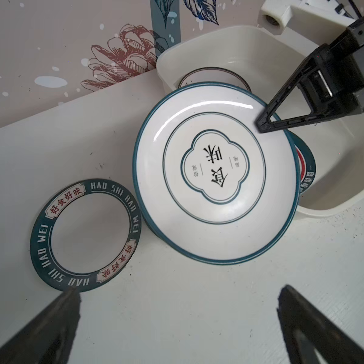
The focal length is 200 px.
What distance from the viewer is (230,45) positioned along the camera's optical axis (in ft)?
1.817

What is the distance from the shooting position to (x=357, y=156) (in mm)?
449

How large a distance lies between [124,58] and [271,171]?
1.608ft

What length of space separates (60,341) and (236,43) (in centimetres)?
65.7

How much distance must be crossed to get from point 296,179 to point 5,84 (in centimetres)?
57.2

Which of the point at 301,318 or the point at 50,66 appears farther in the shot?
the point at 50,66

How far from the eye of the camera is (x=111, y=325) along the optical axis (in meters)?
0.298

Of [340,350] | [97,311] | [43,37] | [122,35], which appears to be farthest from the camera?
[122,35]

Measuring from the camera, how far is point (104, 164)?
0.428m

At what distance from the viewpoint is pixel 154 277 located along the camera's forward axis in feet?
1.087

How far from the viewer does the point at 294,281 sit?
339mm

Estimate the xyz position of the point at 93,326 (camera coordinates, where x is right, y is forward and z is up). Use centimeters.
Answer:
(-12.8, 29.6, -19.5)

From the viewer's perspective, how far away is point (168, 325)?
0.301m

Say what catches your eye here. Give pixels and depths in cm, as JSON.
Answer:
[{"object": "bin", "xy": [345, 164], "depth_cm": 44.7}]

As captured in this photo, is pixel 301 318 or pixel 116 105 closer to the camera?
pixel 301 318

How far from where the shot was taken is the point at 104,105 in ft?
1.656

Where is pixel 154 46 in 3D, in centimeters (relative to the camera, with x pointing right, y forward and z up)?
(-7.6, 55.8, 35.0)

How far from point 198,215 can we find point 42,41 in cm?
47.6
